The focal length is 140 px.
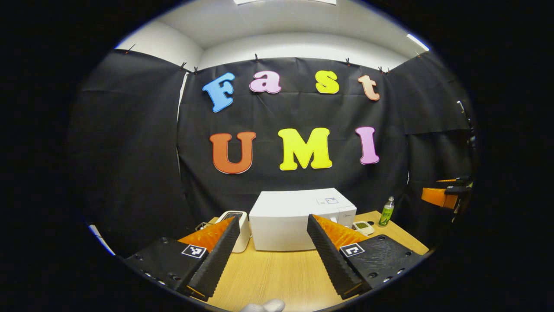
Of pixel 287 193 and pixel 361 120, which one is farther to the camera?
pixel 361 120

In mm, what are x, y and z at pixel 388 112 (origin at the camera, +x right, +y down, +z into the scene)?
(852, -390, 741)

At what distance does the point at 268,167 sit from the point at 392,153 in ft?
3.000

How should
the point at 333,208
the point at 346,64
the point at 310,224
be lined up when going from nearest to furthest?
1. the point at 310,224
2. the point at 333,208
3. the point at 346,64

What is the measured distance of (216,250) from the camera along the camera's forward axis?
0.069 m

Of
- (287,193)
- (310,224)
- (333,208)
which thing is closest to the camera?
(310,224)

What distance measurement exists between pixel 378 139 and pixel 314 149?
500 mm

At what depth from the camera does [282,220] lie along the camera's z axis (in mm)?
425

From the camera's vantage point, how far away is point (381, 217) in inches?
19.62

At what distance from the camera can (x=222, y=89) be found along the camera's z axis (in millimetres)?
821

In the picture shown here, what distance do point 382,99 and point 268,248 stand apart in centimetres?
131.4

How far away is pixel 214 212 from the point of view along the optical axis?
827 millimetres

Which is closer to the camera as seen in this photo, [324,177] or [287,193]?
[287,193]

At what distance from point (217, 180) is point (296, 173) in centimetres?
49.9

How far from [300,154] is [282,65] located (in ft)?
2.558

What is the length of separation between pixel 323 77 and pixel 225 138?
0.857 m

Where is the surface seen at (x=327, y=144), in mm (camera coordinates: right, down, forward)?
(326, -102, 838)

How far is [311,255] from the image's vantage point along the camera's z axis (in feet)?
1.397

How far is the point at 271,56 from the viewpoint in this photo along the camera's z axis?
0.823m

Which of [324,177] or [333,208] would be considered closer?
[333,208]

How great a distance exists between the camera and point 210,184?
0.807 meters

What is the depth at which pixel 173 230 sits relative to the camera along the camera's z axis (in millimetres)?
631

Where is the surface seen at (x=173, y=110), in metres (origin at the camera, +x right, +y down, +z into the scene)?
(-0.713, -0.372, 0.709)
